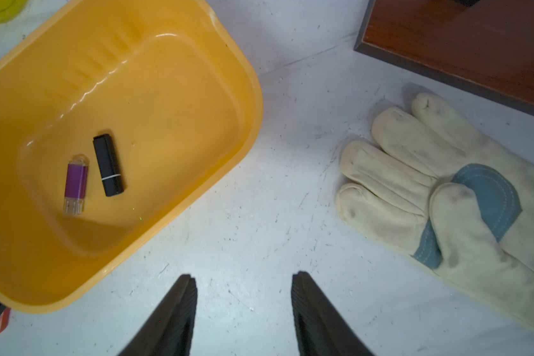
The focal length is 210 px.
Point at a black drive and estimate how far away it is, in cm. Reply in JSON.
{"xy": [107, 164], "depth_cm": 20.8}
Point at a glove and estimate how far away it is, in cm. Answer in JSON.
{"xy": [419, 174], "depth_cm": 20.7}
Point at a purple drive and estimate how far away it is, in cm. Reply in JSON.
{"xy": [75, 184], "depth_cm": 21.0}
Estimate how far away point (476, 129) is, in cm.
20.9
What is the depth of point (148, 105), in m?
0.217
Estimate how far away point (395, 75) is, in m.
0.218
